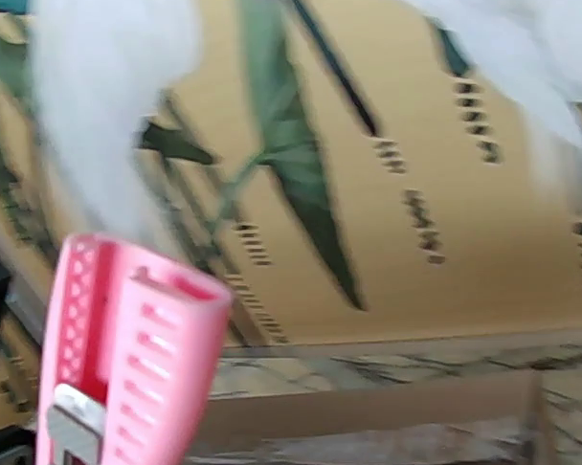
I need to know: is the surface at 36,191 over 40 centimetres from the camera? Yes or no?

yes

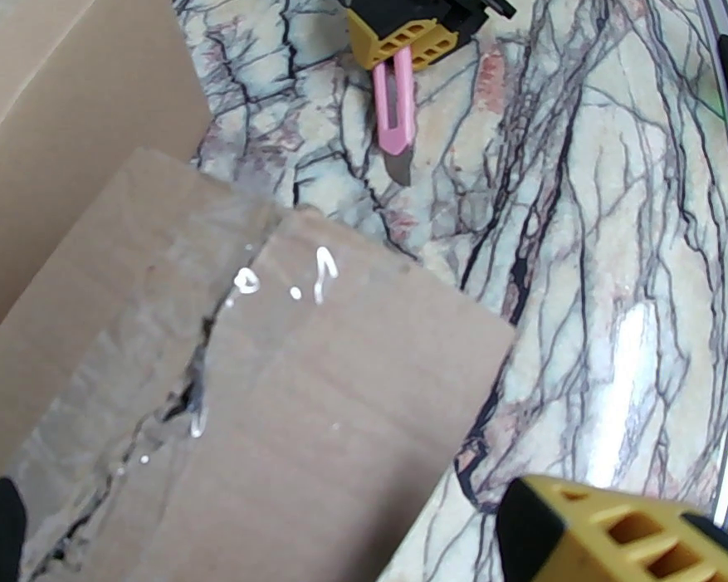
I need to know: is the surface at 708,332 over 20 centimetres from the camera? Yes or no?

yes

